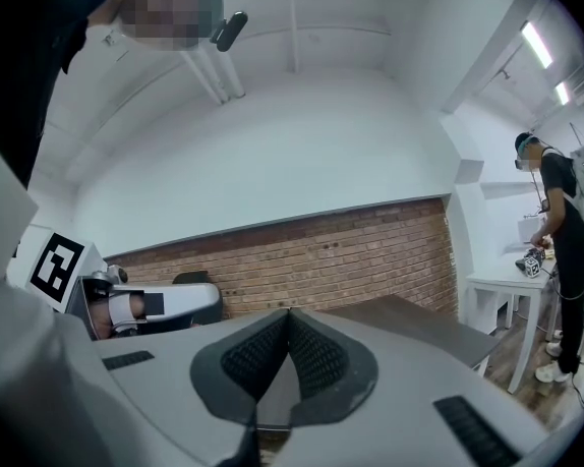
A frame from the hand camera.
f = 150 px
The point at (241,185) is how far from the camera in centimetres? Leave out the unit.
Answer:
102.9
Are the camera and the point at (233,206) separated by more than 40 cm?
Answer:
Yes.
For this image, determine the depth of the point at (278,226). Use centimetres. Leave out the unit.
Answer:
110.0
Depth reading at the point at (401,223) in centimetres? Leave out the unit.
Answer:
102.7
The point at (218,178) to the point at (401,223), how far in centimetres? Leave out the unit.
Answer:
142.1
